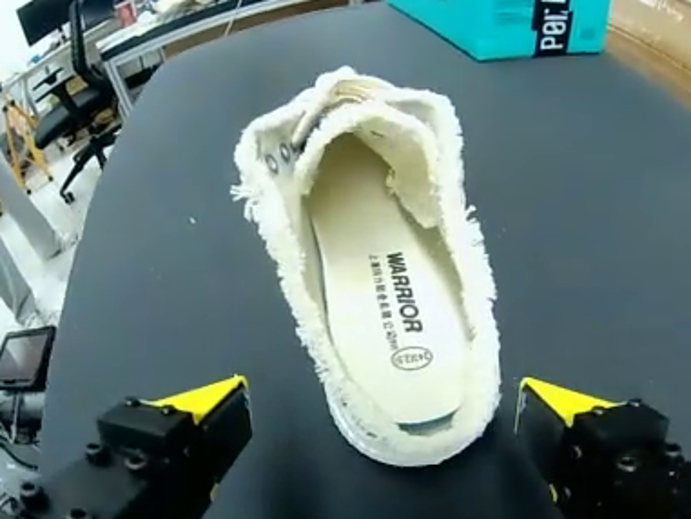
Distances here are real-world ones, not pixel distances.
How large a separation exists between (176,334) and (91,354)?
7.3cm

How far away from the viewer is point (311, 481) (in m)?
0.15

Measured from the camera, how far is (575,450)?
6.2cm

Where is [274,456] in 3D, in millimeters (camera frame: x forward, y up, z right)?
(164, -95, -35)

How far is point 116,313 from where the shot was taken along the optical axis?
0.23m

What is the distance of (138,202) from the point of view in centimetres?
30.9

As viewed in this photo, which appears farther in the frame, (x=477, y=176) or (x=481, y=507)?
(x=477, y=176)

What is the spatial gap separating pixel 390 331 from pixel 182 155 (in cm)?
29.0

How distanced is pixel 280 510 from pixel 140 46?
1.40 metres

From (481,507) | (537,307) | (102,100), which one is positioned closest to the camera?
(481,507)

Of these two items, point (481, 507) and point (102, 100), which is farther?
point (102, 100)

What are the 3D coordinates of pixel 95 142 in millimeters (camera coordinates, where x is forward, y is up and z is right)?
(1857, 668, -1525)

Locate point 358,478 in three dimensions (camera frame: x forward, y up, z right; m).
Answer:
(0.153, -0.099, 0.004)

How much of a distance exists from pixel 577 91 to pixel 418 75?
0.18m

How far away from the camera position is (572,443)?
2.52 inches

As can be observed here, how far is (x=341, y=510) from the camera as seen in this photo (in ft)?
0.47

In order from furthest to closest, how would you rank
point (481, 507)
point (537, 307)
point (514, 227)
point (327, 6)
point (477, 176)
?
point (327, 6)
point (477, 176)
point (514, 227)
point (537, 307)
point (481, 507)

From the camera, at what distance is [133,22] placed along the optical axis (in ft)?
3.75

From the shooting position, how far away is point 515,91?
340mm

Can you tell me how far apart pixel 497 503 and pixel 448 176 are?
0.474 feet

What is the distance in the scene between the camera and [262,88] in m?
0.41

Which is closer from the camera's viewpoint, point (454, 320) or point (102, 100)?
point (454, 320)

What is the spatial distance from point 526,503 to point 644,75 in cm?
54.2
